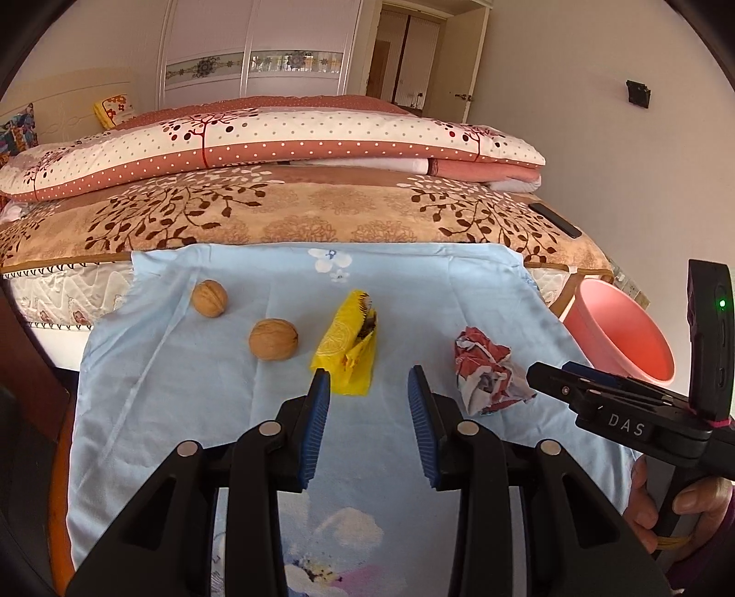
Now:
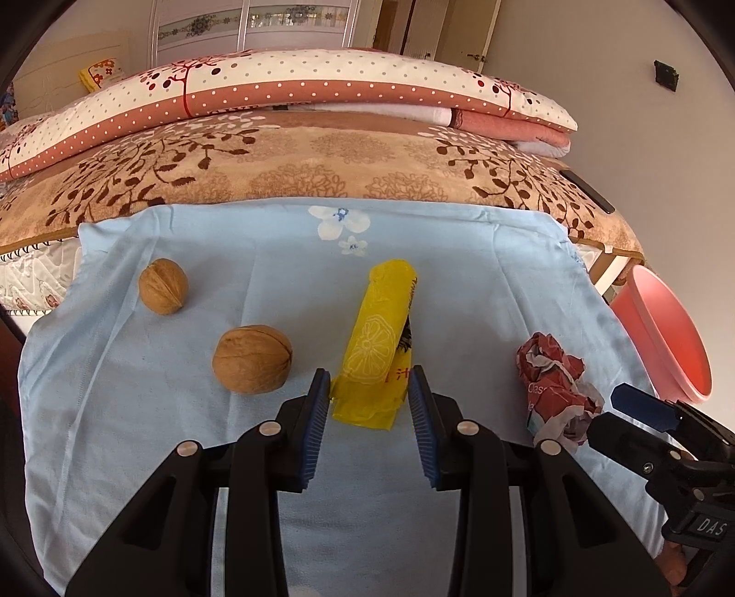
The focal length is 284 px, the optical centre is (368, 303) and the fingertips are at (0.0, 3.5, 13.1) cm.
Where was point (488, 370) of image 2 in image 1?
[431, 354]
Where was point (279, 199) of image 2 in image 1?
[287, 243]
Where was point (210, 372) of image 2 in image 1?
[244, 350]
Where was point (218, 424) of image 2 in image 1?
[249, 381]
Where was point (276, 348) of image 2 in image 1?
[291, 330]
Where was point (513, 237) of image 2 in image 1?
[465, 265]
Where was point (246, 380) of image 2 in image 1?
[270, 348]
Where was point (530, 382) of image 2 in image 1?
[458, 358]
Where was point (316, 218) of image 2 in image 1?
[313, 257]
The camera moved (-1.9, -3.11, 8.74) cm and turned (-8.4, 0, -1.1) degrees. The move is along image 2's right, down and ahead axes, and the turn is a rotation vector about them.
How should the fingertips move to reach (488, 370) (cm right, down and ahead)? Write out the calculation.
In image 1: (431, 354)
Lens distortion: too large to triangulate
Depth ≈ 16.3 cm
Right of the camera ≈ 7.5 cm
Down from the camera ≈ 4.3 cm
From the fingertips = (right, down, depth) - fingertips = (7.5, 4.3, 16.3) - (0.0, 3.5, 13.1) = (7.5, 0.8, 3.2) cm
Between the fingers? no
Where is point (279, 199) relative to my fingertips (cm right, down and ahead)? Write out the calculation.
In image 1: (287, 243)
Lens distortion: small
Without the rotation = (287, 243) rotated by (8.4, 0, 1.1) degrees = (285, 196)
Shift in x = 285 - 279 = 6 px, too small to triangulate
Depth ≈ 21.7 cm
Right of the camera ≈ -7.4 cm
Down from the camera ≈ -8.7 cm
From the fingertips = (right, down, depth) - fingertips = (-7.4, -8.7, 21.7) - (0.0, 3.5, 13.1) = (-7.4, -12.2, 8.6) cm
Between the fingers? no
